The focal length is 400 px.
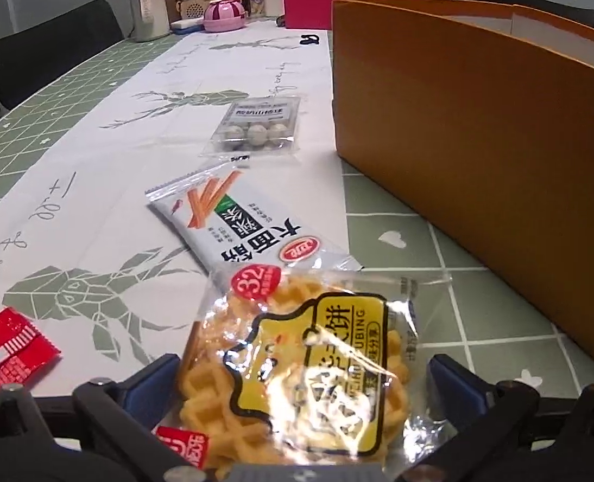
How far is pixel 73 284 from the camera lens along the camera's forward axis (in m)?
0.203

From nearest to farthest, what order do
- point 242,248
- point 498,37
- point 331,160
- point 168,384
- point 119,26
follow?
1. point 168,384
2. point 498,37
3. point 242,248
4. point 331,160
5. point 119,26

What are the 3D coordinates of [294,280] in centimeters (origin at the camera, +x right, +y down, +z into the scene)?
(-0.1, 1.3, 13.9)

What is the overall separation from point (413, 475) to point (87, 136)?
1.380 ft

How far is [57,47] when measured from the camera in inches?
27.71

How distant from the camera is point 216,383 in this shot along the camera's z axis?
11.4 cm

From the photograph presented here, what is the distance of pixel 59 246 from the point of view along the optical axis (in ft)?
0.758

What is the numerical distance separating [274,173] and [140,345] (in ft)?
0.502

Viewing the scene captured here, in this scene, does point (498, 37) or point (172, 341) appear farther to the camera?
point (172, 341)

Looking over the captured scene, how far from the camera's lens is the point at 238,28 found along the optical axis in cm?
77.0

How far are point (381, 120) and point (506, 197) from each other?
94 millimetres

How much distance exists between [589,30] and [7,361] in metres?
0.459

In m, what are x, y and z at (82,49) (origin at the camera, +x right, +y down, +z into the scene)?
(-0.488, -0.442, 0.759)

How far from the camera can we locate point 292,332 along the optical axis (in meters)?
0.124

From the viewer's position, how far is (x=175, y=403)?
0.384 ft

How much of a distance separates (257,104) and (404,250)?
0.201 metres

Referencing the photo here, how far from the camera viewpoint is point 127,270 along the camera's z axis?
0.685 ft

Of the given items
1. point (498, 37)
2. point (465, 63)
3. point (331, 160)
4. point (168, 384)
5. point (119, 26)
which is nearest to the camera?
point (168, 384)

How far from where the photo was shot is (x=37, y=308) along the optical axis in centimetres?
19.0

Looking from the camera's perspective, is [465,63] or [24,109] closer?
[465,63]

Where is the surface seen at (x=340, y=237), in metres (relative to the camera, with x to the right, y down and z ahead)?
(0.024, -0.002, 0.221)

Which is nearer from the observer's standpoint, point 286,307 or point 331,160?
point 286,307

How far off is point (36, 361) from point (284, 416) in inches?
5.04
